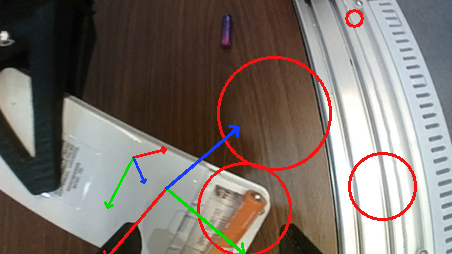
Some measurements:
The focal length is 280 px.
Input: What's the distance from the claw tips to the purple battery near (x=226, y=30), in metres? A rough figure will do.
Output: 0.25m
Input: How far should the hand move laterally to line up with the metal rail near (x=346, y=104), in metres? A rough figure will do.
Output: Right: 0.13m
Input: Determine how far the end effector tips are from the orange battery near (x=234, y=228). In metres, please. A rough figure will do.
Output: 0.02m
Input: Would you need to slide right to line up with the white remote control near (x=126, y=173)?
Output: Nope
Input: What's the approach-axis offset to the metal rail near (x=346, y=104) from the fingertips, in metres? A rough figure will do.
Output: 0.16m
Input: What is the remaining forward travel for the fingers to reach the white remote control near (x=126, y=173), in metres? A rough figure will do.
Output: 0.02m
